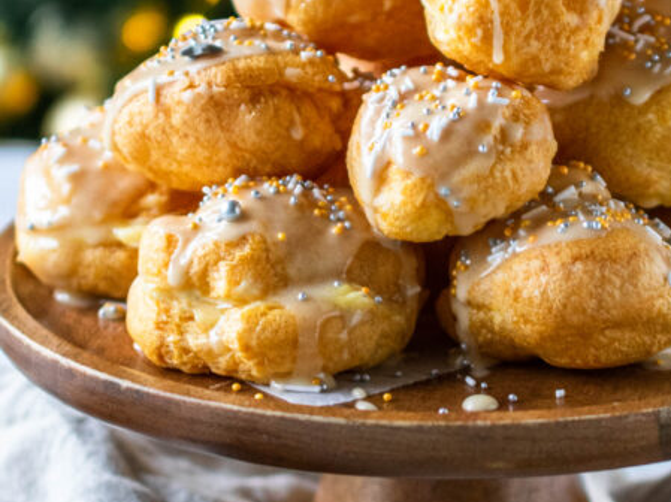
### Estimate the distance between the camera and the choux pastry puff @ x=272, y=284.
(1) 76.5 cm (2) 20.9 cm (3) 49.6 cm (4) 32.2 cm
(3)

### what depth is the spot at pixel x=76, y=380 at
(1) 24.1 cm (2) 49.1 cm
(2)

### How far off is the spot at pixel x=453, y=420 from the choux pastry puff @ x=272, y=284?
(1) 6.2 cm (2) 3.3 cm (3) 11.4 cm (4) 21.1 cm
(1)

